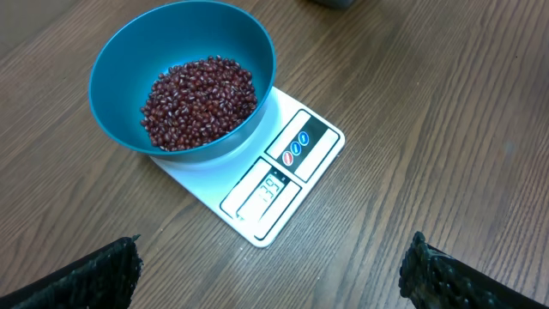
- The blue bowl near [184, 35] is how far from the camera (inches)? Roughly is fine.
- Maybe 12in.
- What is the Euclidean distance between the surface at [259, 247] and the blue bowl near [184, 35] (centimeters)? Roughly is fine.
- I get 24cm.
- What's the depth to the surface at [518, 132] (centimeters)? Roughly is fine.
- About 31cm.
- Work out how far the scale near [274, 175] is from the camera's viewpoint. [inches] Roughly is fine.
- The scale near [274, 175] sits about 11in away.
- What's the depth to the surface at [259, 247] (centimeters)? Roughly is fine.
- Maybe 28cm.
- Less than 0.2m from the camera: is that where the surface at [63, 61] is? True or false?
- False.
